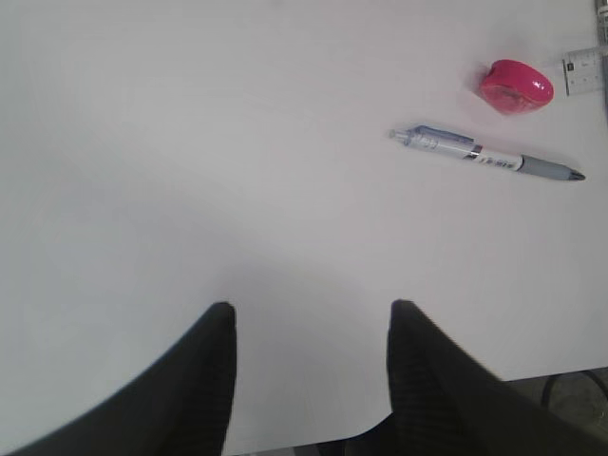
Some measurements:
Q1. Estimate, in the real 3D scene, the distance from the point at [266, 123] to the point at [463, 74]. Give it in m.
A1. 0.138 meters

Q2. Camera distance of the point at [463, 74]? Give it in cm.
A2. 31.6 centimeters

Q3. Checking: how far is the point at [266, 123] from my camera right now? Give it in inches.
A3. 11.5 inches

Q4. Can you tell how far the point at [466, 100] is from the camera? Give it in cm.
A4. 31.9 centimeters

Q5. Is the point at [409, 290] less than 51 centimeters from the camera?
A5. yes

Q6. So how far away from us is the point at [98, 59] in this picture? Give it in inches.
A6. 10.6 inches

